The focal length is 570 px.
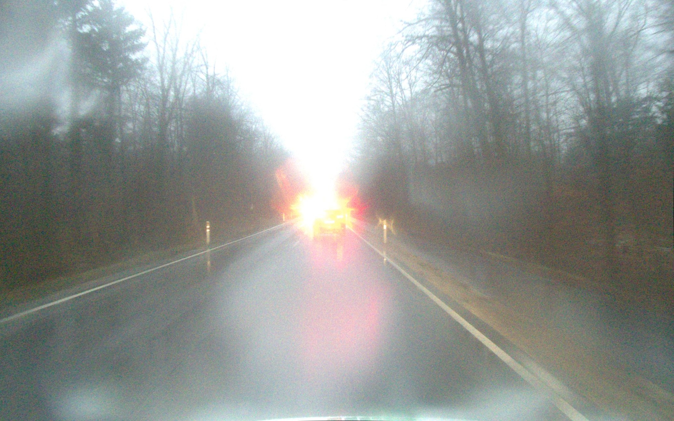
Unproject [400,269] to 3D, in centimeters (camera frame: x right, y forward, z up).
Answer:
(157, 1536, -161)

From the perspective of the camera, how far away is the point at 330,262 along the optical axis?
2927 centimetres

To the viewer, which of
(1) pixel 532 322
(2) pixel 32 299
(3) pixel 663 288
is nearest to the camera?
(1) pixel 532 322

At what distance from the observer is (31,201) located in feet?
76.0

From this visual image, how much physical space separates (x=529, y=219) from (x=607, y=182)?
4.93 m

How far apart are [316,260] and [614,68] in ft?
54.2

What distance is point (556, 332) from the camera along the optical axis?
25.2ft

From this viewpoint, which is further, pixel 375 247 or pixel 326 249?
pixel 326 249

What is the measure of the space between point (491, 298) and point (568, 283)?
371 centimetres

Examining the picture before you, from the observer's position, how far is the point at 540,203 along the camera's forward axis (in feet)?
77.4

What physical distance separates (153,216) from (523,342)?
3132 cm

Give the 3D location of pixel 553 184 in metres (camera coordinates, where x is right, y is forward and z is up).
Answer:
(9.16, 24.61, 0.92)

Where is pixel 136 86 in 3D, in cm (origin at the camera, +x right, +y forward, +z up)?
(-1150, 3165, 642)

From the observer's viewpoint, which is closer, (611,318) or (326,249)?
(611,318)

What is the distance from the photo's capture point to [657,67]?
14.9m

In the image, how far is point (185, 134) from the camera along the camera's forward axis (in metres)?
35.0

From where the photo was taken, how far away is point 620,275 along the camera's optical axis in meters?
20.2

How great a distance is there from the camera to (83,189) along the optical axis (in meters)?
24.6

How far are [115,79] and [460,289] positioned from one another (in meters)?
26.5

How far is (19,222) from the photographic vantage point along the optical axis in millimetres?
19058

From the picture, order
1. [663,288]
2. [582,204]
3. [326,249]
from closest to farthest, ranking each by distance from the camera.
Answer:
[663,288], [582,204], [326,249]

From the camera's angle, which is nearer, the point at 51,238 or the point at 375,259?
the point at 51,238

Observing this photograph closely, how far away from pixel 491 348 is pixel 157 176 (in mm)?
39758
